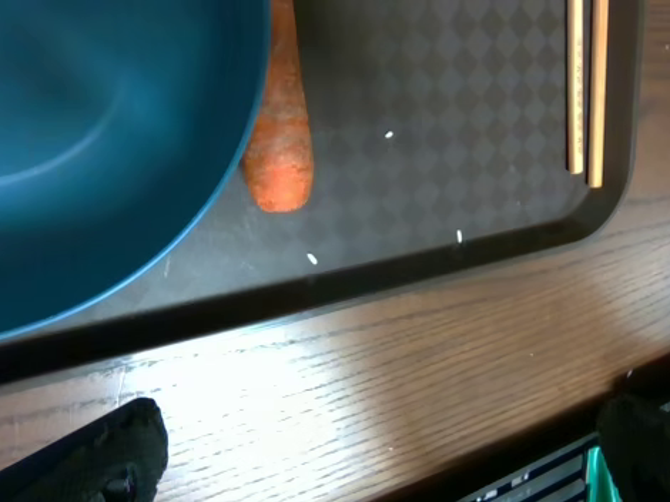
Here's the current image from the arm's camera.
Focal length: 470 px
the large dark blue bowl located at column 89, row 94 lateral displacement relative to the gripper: Left 10.6 centimeters.
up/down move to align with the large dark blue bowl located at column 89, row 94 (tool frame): Up 5.2 centimeters.
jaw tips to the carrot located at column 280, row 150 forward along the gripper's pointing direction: 10.5 centimeters.
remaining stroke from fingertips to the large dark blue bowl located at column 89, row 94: 10.7 centimeters.
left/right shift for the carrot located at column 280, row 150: Left 3.7 centimeters.
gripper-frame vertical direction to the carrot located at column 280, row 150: Up.
